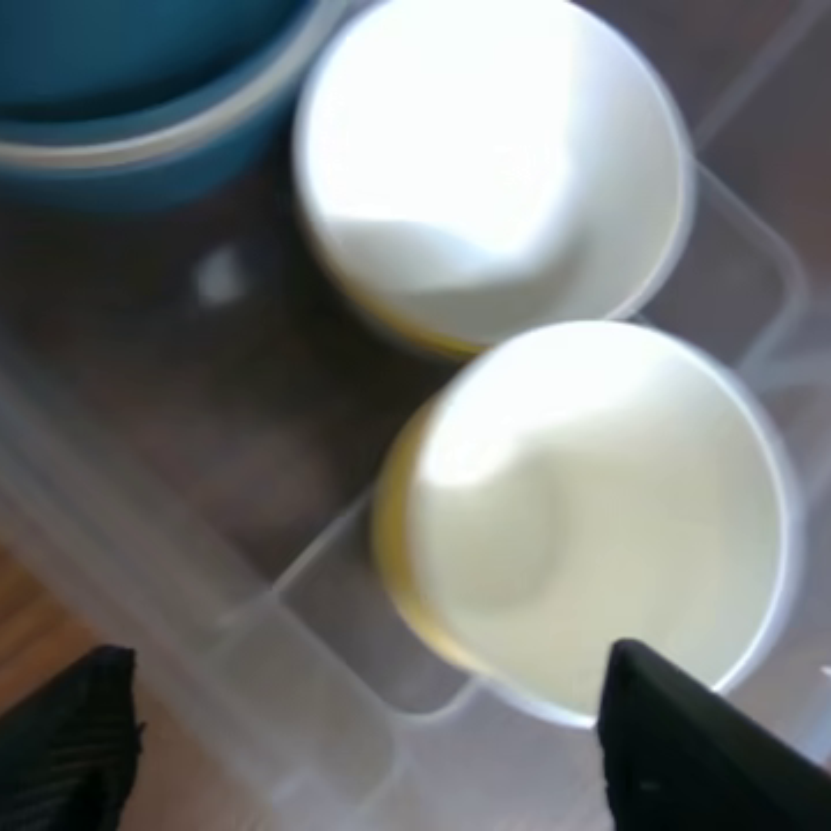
Determine whether the container located at column 128, row 377 is within 40 cm of the end-effector fingertips. Answer yes or no.
Yes
To line the tool tip up with the white bowl located at column 497, row 162, do you move up or down in the image?
up
Gripper needs to go left or right to reach the white bowl located at column 497, row 162?
right
Determine the axial distance between the fingertips and the white bowl located at column 497, row 162. [cm]
20.3
